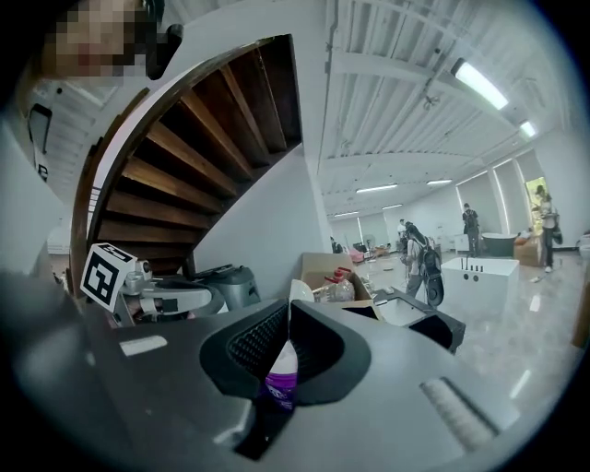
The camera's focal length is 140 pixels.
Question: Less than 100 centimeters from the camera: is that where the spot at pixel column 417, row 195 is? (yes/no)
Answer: No

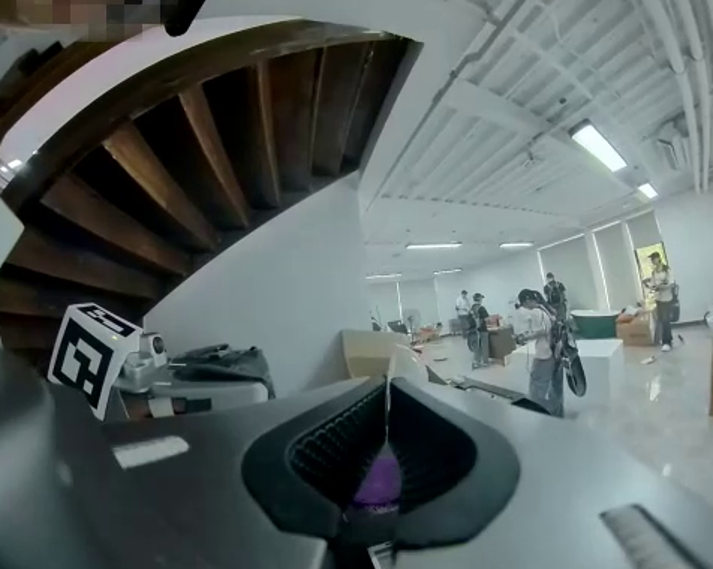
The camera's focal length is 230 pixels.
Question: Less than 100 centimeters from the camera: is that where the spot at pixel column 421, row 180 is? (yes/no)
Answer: No

